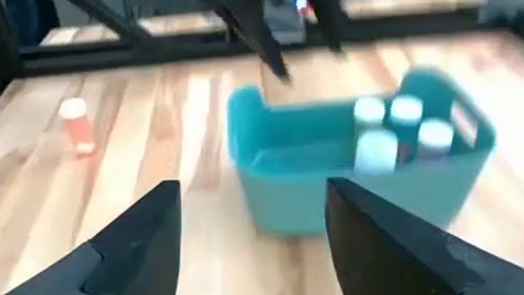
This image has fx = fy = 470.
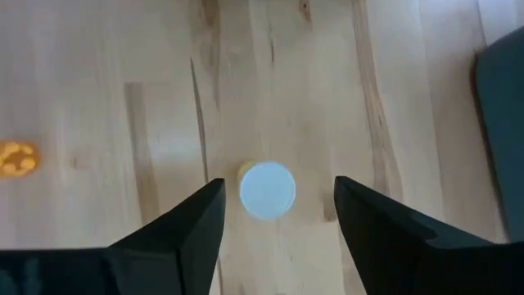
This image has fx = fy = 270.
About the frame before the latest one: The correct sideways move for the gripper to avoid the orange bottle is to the right.
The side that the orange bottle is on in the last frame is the left.
